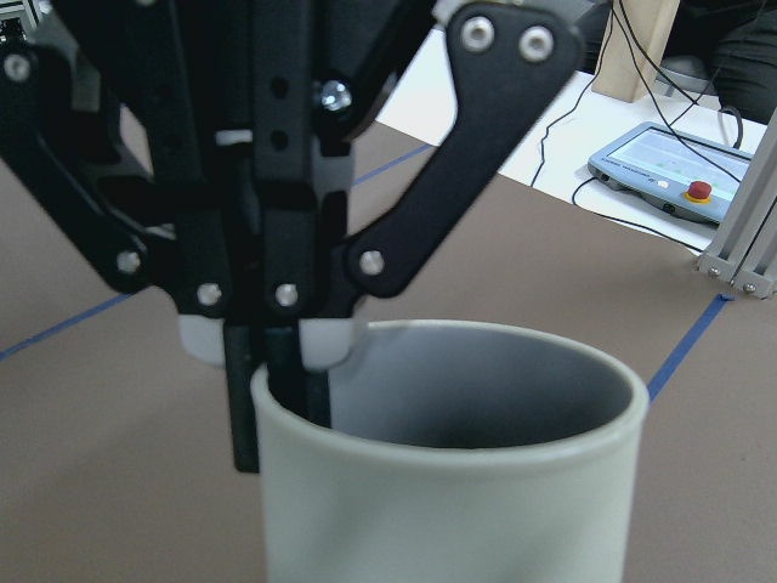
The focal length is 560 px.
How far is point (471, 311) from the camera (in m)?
0.511
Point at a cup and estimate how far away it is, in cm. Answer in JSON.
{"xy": [476, 456], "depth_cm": 10.0}
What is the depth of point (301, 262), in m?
0.118
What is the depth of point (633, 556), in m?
0.344
